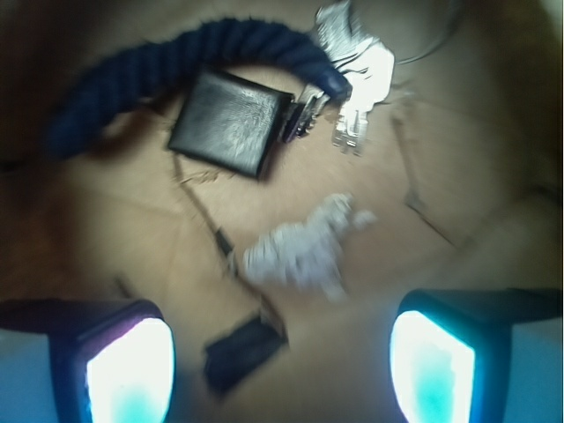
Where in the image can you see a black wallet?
[231, 122]

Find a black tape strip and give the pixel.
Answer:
(242, 352)

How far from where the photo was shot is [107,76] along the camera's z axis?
124 mm

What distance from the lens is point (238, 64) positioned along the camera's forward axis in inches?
5.01

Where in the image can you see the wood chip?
(304, 246)

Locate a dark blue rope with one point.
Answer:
(176, 61)

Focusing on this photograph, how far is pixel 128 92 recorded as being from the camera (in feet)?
0.414

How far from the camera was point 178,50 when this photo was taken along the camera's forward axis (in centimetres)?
12.4
